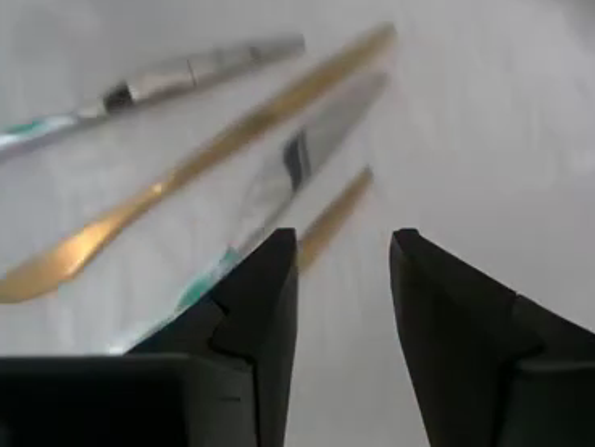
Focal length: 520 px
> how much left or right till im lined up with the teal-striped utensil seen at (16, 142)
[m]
Close to 0.134 meters left.
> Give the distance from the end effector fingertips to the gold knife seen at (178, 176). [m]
It measures 0.134 meters.
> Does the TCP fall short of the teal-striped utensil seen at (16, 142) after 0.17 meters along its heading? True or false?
False.
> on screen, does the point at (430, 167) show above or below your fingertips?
The point at (430, 167) appears above the fingertips in the image.
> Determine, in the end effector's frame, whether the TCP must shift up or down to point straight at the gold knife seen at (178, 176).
Go down.
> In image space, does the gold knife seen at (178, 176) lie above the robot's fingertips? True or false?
True.
